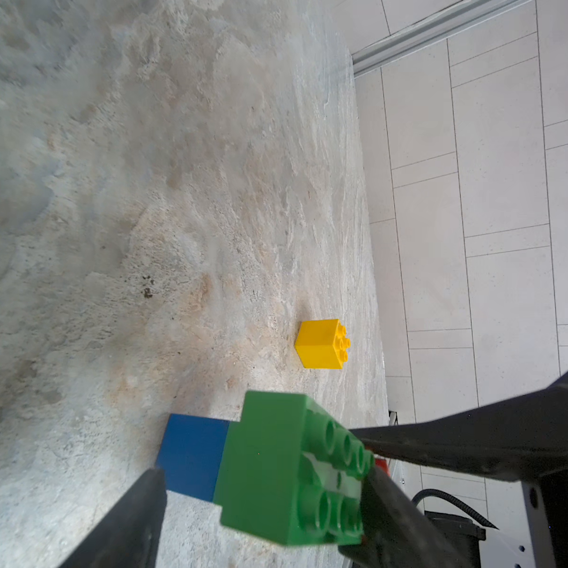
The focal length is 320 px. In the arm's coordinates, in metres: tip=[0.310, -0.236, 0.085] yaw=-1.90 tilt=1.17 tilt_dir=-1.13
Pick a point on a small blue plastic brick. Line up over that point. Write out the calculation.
Small blue plastic brick: pixel (193, 457)
Going straight down, the gripper lands at: (263, 478)
Offset right in the image ≈ 0.023 m (as if seen from straight overhead; perspective puts the point's pixel left of the landing spot)
Offset up in the image ≈ -0.004 m
Image right, in the arm's axes = (cos(yaw), sin(yaw)) = (cos(-1.90), sin(-1.90)) = (-0.323, -0.946)
Image up, in the arm's axes = (-sin(yaw), cos(yaw)) = (0.946, -0.323)
Move = offset right · image right + offset up · image up = 0.023 · (-0.323, -0.946) + (-0.004) · (0.946, -0.323) = (-0.011, -0.020) m
Target = tip + move = (0.310, -0.236) + (-0.011, -0.020) = (0.299, -0.256) m
Length of the move = √((-0.011)² + (-0.020)²) = 0.023 m
Already lined up (within 0.02 m)? 0.023 ≥ 0.02, so no
